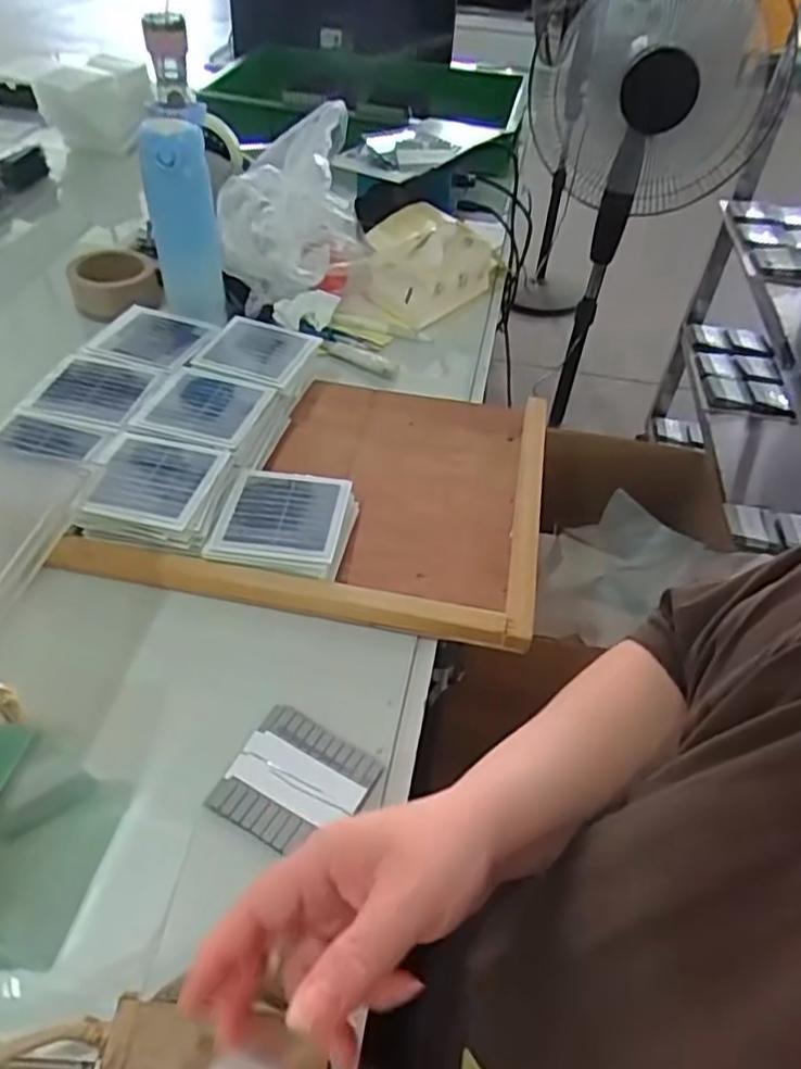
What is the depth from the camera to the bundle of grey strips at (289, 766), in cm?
43.7
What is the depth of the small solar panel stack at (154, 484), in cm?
55.4
